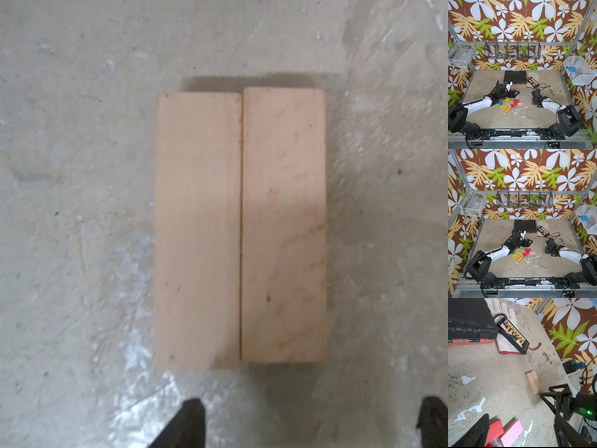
Let me know the depth of pixel column 201, row 388.
Roughly 12.1 centimeters.
Which of the two, pixel column 434, row 366 or pixel column 82, row 164, is further from the camera?
Farther: pixel column 82, row 164
Depth reading at pixel column 326, row 82?
11.4 centimeters.
How far is the tan planks @ column 241, row 232 from pixel column 201, row 388?
Roughly 5.2 centimeters in a straight line.
Work out how far the tan planks @ column 241, row 232 is from the camera's viewpoint.
The camera is 10.5 centimeters from the tan planks @ column 241, row 232.
